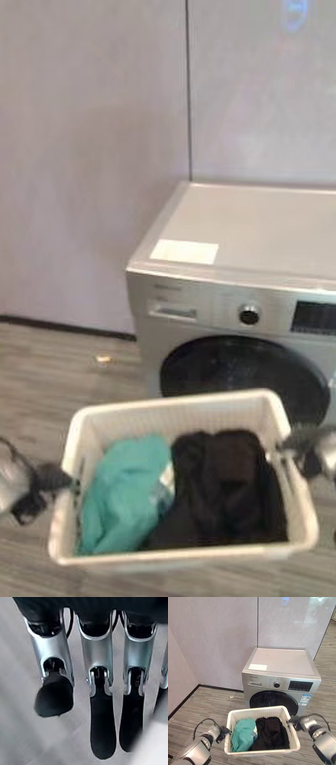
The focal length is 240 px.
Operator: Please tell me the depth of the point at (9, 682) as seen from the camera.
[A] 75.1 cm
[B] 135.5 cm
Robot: A
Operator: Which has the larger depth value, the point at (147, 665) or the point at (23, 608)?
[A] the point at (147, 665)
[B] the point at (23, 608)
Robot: A
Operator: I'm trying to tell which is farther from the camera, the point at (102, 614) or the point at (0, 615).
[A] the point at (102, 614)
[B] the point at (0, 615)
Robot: B
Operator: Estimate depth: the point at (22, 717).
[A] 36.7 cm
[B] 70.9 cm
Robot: B
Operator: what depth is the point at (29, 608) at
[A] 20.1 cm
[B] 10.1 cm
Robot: B
